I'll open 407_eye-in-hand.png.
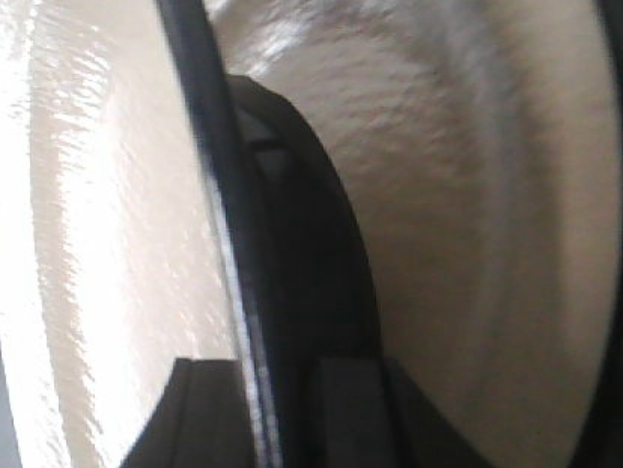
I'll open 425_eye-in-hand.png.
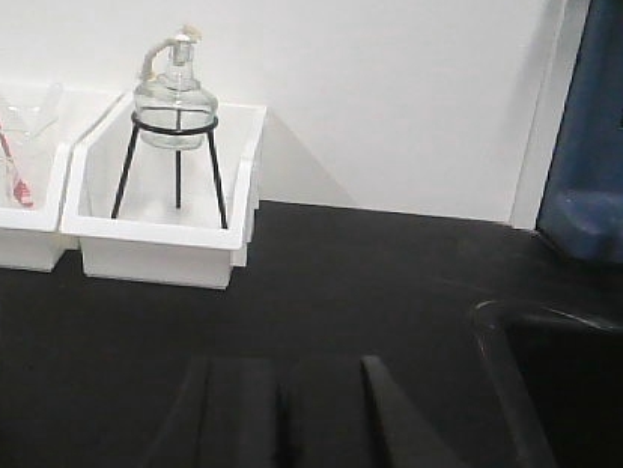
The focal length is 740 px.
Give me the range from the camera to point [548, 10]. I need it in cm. approximately 77.1 centimeters
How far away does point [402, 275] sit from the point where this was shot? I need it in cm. approximately 73.2 centimeters
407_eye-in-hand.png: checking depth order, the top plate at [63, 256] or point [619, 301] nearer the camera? point [619, 301]
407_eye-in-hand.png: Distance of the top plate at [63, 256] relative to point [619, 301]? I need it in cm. approximately 16.2 centimeters
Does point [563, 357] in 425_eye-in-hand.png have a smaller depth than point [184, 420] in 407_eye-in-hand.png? no
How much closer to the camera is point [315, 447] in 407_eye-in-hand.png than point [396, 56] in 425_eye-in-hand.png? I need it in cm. 70.6 centimeters
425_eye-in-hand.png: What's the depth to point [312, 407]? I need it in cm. approximately 10.1 centimeters
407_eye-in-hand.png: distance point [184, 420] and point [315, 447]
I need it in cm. approximately 1.7 centimeters
